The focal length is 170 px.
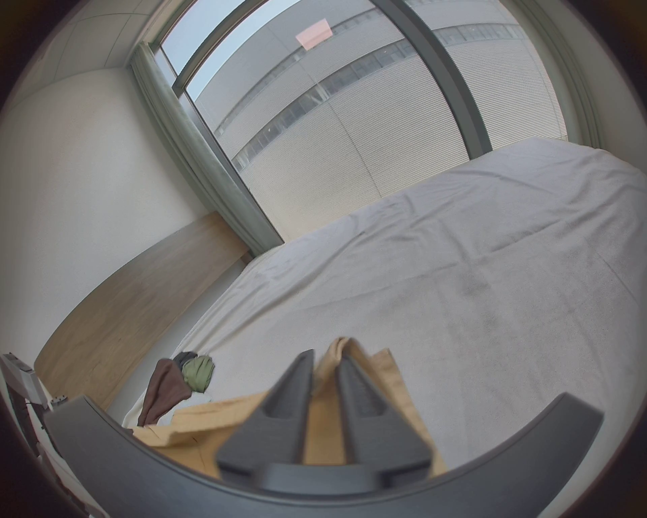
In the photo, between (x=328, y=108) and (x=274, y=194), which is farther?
(x=274, y=194)

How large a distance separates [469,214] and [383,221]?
0.918 feet

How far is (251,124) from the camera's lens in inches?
35.99

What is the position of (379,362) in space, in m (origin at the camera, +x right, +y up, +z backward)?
(0.070, -0.126, -0.191)

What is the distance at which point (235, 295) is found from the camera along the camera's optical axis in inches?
30.86

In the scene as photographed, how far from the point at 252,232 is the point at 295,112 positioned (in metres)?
0.820

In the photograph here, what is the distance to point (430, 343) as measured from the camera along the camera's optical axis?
17.9cm

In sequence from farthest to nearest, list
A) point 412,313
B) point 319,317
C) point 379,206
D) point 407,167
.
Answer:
point 407,167 → point 379,206 → point 319,317 → point 412,313

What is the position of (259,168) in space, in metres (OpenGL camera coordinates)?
(-0.422, 0.613, -1.057)

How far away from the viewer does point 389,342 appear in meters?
0.215

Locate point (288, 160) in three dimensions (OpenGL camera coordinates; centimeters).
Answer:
(-21.1, 61.6, -98.3)

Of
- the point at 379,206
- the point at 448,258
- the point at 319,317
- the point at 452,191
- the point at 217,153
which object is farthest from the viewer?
the point at 217,153

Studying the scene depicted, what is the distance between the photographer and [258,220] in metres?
1.143

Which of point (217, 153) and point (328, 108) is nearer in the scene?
point (328, 108)

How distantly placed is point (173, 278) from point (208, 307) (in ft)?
0.888

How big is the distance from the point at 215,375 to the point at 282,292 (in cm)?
30.0

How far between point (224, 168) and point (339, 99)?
0.833m

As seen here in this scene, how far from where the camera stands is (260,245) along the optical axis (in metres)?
1.216

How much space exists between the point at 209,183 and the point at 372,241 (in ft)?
3.774

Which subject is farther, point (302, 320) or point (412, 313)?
point (302, 320)

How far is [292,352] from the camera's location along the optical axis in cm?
29.6

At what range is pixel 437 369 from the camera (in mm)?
150

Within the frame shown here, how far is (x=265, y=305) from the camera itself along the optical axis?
499 mm
